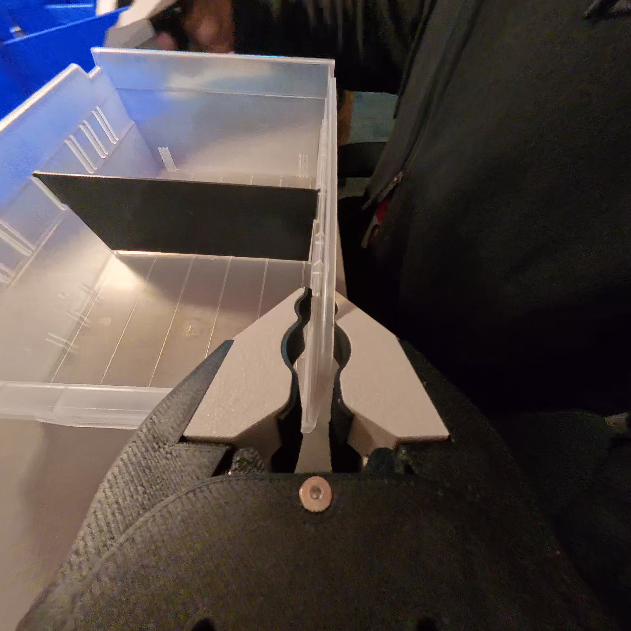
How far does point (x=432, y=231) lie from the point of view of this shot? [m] ~0.229 m
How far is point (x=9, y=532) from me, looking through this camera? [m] ~0.148 m
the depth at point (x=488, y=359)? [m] ~0.232 m
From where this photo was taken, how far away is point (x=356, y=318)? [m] ~0.106 m
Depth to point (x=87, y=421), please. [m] ~0.144 m
